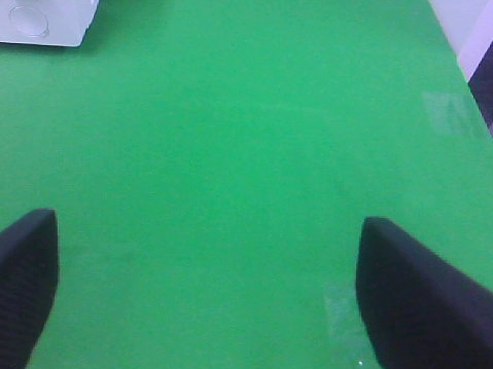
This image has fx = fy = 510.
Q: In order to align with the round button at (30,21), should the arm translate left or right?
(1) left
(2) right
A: (1) left
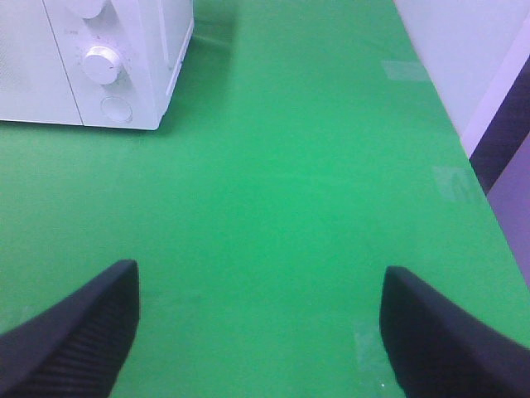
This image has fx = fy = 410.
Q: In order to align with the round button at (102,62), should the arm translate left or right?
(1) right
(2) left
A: (2) left
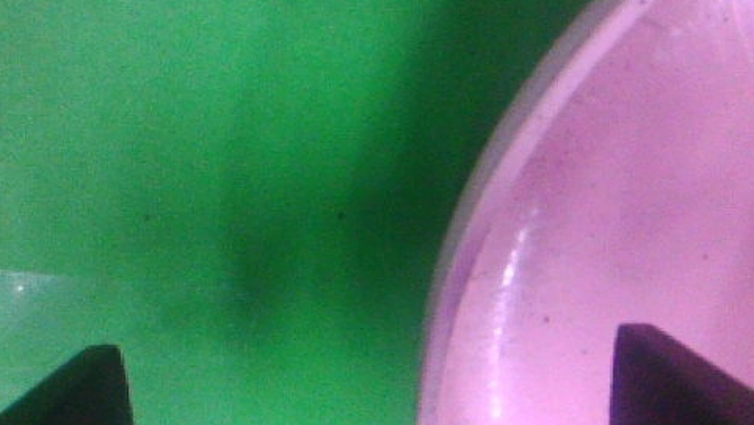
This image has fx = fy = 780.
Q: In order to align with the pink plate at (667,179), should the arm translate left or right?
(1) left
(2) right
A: (2) right
